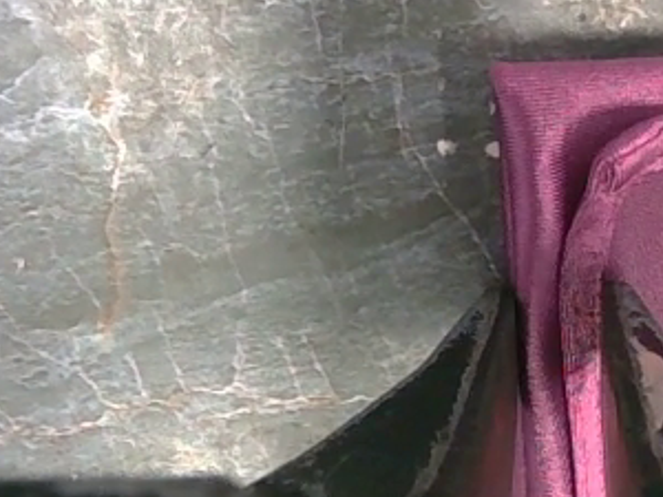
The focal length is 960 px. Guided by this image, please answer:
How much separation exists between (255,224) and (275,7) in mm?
32

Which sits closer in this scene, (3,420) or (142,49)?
(142,49)

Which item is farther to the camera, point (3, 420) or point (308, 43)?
point (3, 420)

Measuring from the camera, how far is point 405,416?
95 millimetres

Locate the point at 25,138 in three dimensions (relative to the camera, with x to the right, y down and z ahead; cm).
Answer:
(-3.9, -1.5, 13.8)

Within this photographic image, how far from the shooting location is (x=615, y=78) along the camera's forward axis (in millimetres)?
128

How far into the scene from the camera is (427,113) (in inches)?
5.29

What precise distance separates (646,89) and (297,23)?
0.048 meters

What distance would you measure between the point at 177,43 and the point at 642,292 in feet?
0.251

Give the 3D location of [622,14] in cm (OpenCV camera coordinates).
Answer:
(4.0, -3.3, 12.6)

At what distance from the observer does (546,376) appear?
14.7cm

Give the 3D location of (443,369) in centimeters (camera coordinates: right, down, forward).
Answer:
(1.3, 1.3, 10.7)

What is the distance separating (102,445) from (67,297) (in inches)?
1.07

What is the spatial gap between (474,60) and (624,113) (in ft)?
0.074

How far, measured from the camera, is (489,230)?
5.65 inches

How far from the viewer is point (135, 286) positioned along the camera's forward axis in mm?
148

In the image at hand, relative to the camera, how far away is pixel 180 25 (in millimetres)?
129

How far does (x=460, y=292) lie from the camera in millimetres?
149

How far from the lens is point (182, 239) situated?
14.5 cm

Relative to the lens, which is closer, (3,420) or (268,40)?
(268,40)
